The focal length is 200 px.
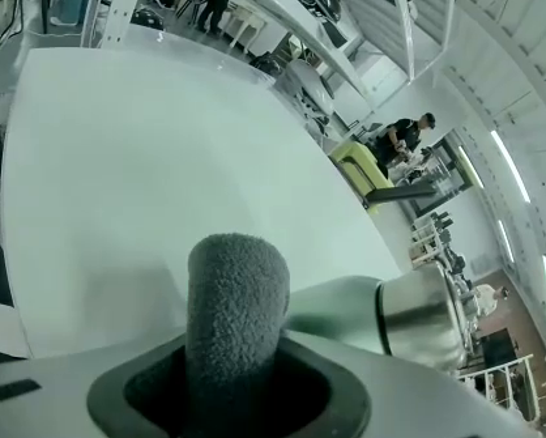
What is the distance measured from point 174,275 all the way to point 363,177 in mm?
1592

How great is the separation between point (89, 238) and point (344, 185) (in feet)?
1.724

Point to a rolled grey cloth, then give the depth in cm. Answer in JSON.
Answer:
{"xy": [235, 311], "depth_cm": 6.6}

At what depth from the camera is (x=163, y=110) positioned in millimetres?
218

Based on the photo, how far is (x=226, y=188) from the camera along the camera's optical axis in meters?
0.219

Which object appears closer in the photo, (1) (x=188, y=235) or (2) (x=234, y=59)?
(1) (x=188, y=235)

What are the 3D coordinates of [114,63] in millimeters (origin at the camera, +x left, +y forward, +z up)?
(232, 199, 253)

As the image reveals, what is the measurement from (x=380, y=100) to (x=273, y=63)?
160.62 inches

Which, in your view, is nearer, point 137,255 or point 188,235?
point 137,255

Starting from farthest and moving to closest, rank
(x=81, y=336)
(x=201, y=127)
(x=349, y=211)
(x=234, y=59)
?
1. (x=234, y=59)
2. (x=349, y=211)
3. (x=201, y=127)
4. (x=81, y=336)

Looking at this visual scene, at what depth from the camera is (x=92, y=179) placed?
11.7 cm

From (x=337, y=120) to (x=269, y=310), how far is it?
577.4 centimetres

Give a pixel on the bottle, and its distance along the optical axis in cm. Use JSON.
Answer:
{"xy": [404, 314], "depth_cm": 7.8}

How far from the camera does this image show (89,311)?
0.080m

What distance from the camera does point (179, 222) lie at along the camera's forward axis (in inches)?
6.19

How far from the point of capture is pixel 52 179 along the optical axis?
0.092 m

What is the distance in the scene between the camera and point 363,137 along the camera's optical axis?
4.758m

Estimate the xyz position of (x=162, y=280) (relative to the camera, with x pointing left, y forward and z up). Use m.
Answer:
(0.079, 0.124, -0.045)

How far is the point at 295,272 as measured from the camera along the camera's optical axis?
22.6cm
